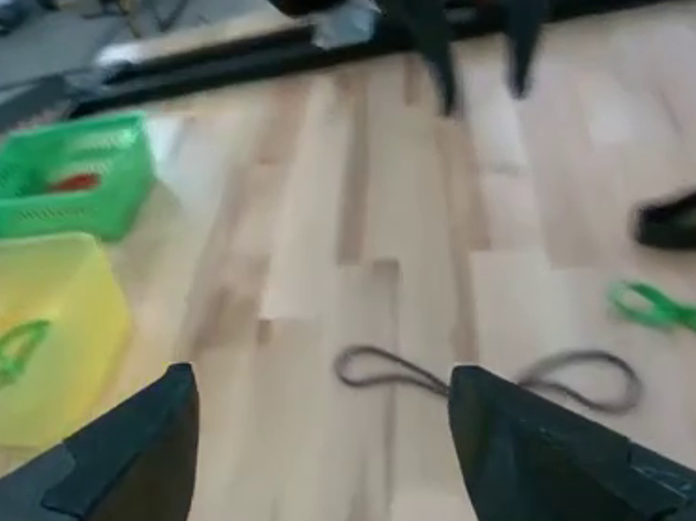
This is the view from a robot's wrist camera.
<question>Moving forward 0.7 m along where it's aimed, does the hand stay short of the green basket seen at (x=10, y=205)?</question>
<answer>No.</answer>
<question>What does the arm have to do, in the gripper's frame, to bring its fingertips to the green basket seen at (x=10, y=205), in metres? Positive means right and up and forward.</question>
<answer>(-0.217, -0.048, 0.371)</answer>
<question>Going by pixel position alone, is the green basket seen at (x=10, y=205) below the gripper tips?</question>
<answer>No.</answer>
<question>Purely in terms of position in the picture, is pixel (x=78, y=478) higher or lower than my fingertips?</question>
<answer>Lower.</answer>
